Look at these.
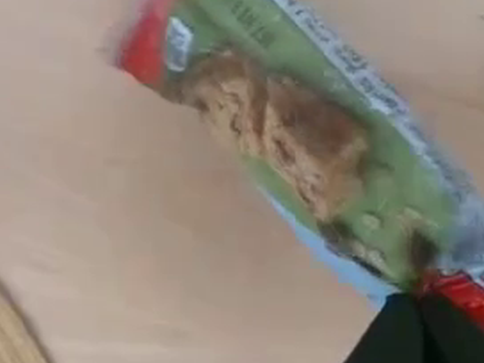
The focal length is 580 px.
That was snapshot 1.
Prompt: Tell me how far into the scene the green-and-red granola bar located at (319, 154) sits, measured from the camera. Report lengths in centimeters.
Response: 11.1

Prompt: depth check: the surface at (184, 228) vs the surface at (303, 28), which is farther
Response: surface at (184, 228)

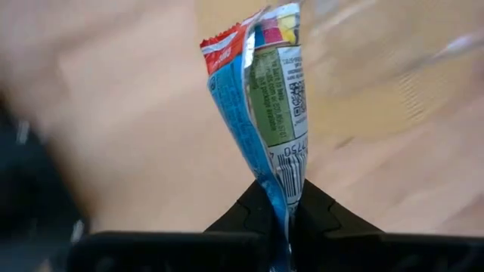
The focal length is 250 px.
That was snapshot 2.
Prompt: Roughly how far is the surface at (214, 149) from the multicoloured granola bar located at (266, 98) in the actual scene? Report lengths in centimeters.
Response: 20.4

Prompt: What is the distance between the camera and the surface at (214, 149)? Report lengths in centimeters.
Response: 26.8

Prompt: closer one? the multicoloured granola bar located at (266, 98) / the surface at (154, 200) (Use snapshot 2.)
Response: multicoloured granola bar located at (266, 98)

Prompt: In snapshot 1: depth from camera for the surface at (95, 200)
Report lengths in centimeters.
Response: 17.0

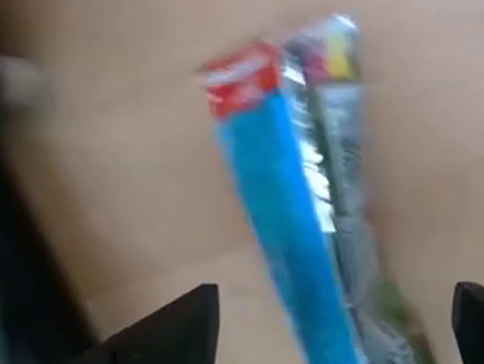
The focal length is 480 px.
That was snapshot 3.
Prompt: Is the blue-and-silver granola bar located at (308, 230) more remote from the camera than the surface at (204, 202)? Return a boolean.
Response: False

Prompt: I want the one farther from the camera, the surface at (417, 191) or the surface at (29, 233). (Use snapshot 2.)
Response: surface at (417, 191)

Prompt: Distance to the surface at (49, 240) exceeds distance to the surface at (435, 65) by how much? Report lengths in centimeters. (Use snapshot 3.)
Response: 2.4

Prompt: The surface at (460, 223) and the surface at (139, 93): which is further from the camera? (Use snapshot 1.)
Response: surface at (139, 93)

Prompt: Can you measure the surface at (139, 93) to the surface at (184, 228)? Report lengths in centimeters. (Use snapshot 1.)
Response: 3.9

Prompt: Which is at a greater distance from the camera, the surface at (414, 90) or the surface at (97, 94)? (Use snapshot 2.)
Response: surface at (414, 90)

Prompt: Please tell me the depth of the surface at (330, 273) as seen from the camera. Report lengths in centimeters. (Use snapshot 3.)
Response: 10.4

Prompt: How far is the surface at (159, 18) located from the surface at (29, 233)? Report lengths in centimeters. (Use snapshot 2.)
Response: 25.0

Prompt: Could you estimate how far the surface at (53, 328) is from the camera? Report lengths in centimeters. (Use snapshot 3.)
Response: 13.0

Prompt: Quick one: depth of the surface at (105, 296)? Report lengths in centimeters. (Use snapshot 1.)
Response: 17.8

